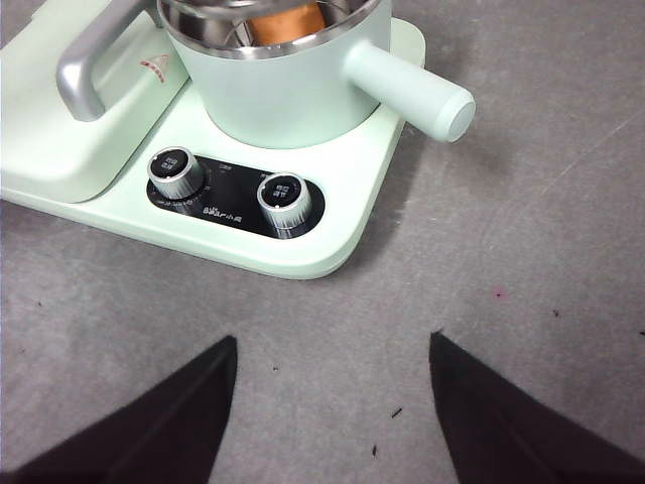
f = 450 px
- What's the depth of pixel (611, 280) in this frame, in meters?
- Roughly 0.314 m from the viewpoint.
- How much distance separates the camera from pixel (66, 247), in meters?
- The camera is 0.388 m from pixel (66, 247).
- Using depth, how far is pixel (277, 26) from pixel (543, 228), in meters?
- It comes to 0.237 m.
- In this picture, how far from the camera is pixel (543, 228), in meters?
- Roughly 0.342 m from the viewpoint.
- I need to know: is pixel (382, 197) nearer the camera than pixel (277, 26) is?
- No
